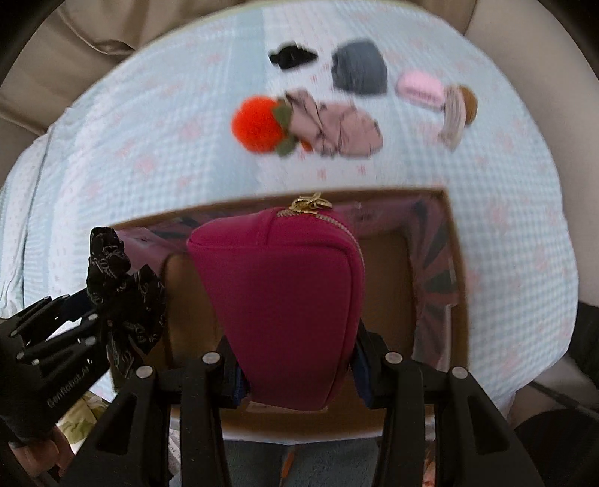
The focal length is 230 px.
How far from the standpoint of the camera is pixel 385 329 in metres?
0.208

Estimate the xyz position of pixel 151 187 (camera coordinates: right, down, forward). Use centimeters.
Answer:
(-21.2, -9.4, 27.3)

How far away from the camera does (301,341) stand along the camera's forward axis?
0.073 m

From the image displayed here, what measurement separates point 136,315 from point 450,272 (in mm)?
243

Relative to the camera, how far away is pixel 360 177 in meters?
0.244

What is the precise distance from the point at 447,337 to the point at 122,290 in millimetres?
253

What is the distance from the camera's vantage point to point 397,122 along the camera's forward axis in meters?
0.250

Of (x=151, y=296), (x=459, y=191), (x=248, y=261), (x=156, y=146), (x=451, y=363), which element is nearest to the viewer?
(x=248, y=261)

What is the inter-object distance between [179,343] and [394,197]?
26.3 centimetres

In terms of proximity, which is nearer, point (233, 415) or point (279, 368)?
point (279, 368)

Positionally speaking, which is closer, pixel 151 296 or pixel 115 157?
pixel 151 296

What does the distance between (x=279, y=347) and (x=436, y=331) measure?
13.9cm

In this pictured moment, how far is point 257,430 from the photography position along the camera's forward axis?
0.399 feet

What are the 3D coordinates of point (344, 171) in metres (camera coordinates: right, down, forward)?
(0.052, -0.093, 0.247)

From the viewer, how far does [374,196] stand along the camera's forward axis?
14.5cm

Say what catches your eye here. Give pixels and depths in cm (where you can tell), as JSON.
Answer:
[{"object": "scrunchie", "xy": [124, 296], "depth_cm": 14.6}, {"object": "beige curtain", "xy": [124, 33]}, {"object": "magenta zip pouch", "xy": [285, 300], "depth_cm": 6.6}]

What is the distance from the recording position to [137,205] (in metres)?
0.271

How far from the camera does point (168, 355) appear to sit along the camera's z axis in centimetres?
22.4
